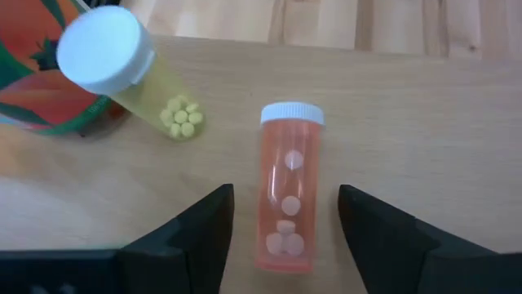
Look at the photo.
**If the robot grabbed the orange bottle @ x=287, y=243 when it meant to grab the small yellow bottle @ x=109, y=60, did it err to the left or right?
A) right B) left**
A

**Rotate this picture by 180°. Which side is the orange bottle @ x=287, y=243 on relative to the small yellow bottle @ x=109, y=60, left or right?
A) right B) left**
B

